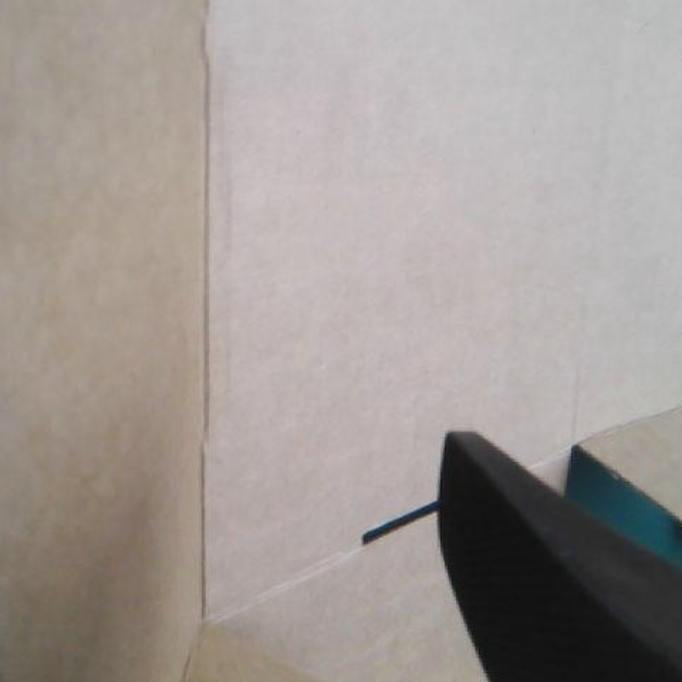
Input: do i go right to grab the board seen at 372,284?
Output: Yes.
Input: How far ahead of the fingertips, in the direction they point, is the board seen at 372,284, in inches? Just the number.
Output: 3.9
